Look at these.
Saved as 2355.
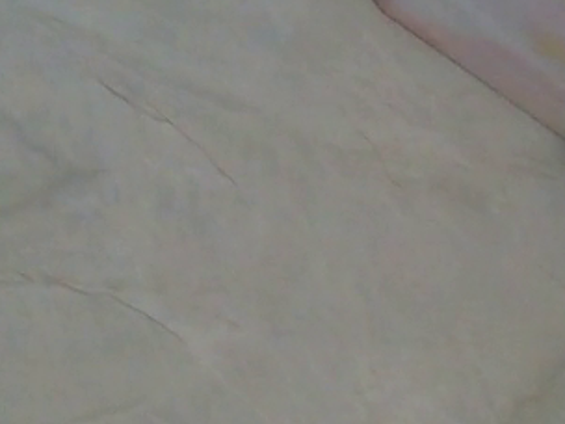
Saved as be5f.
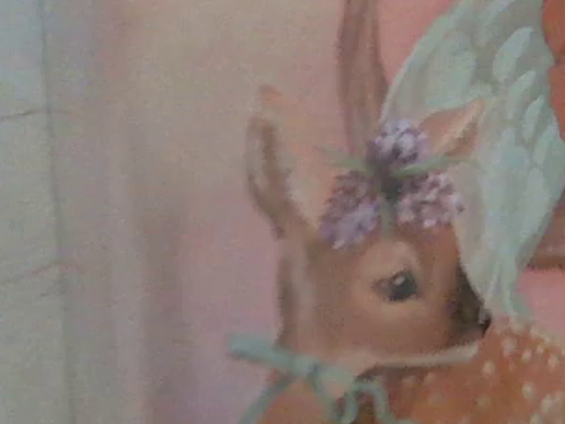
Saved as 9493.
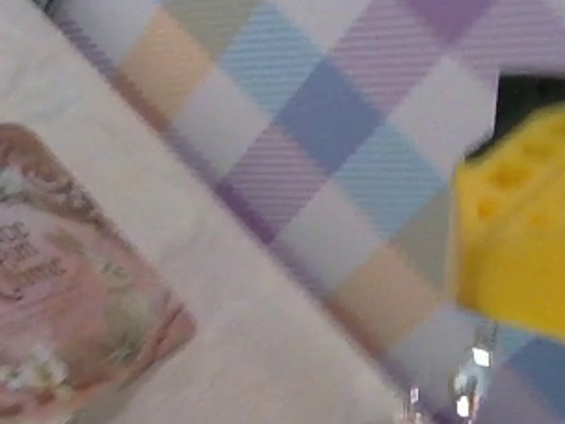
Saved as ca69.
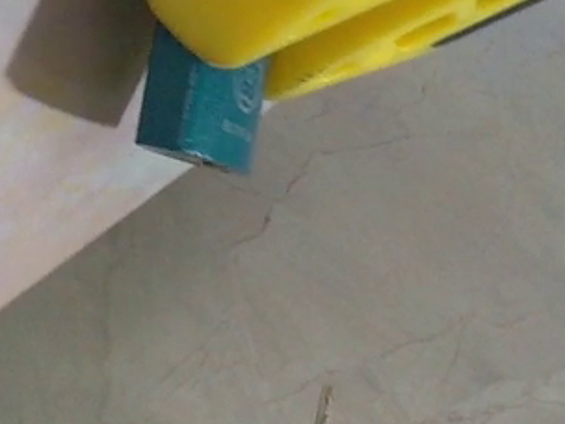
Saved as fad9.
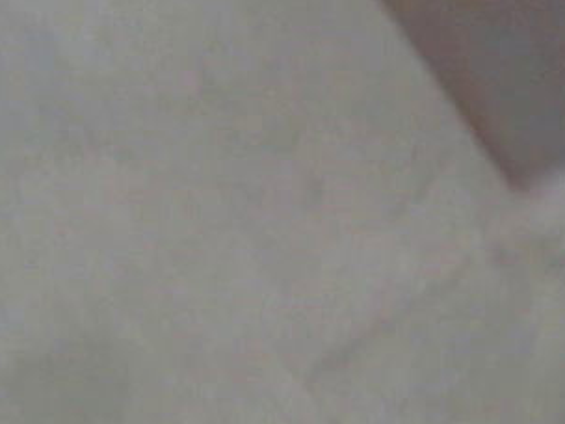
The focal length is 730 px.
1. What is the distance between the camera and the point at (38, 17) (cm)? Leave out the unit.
20.5
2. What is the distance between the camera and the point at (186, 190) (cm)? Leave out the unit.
20.6
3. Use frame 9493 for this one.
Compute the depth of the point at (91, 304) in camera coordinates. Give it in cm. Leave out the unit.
39.3
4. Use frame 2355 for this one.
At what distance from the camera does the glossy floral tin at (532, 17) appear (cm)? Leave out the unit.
26.0
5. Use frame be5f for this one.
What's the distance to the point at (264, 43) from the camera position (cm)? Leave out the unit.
7.7
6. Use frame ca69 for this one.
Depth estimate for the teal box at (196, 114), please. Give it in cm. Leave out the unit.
9.0
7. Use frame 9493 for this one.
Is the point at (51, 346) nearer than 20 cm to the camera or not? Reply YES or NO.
NO.
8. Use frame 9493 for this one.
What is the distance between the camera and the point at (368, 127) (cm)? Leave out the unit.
75.7
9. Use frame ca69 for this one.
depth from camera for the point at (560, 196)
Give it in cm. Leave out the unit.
36.1
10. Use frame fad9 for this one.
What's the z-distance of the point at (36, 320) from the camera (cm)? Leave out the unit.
18.7
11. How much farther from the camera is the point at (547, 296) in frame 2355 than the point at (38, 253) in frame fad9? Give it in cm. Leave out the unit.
8.6
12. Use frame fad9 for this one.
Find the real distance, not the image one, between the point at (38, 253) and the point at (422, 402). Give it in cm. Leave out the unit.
11.7
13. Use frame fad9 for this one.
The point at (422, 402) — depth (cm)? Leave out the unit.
21.1
